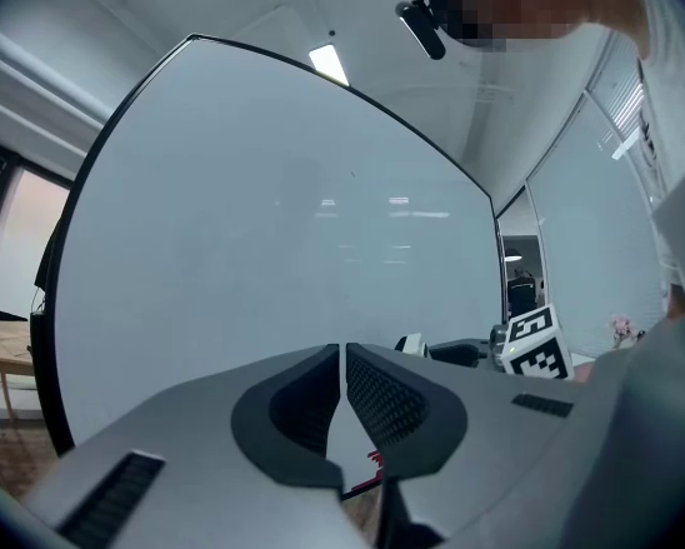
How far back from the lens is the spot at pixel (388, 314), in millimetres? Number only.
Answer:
325
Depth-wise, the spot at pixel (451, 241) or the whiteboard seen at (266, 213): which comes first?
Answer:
whiteboard seen at (266, 213)
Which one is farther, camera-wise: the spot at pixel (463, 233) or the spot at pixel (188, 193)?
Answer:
spot at pixel (463, 233)
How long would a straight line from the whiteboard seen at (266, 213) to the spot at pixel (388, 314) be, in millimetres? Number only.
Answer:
254
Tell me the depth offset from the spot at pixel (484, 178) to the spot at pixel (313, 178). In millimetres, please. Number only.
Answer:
-1965
